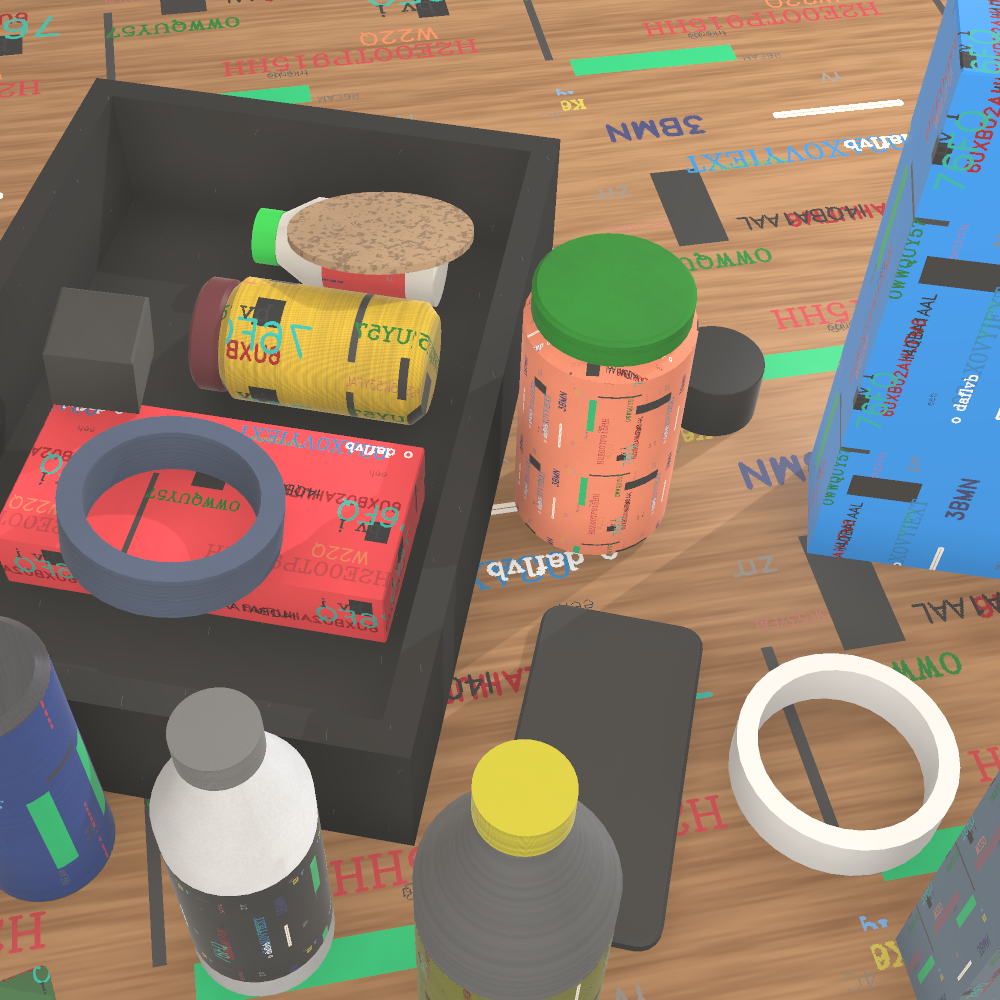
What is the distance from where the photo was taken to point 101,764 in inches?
23.44

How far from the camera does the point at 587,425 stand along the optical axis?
0.621 metres

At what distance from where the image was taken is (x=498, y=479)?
725 millimetres

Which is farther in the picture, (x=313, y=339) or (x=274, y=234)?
(x=274, y=234)

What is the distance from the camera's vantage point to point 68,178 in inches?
29.64

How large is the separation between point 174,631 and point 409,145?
0.296 metres

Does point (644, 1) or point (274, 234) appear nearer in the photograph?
point (274, 234)

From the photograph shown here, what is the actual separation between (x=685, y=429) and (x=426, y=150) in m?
0.207

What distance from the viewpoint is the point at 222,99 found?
2.603 feet

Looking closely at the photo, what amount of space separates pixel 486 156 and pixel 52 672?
15.63 inches

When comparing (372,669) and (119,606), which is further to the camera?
(372,669)

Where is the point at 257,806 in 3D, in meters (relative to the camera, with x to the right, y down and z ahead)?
(-0.078, 0.099, 0.469)

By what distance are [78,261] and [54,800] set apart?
0.353 meters

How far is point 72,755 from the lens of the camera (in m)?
0.531

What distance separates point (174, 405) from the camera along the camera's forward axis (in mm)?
749

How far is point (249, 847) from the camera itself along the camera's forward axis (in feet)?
1.552

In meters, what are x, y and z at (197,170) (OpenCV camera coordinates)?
(-0.172, -0.187, 0.823)
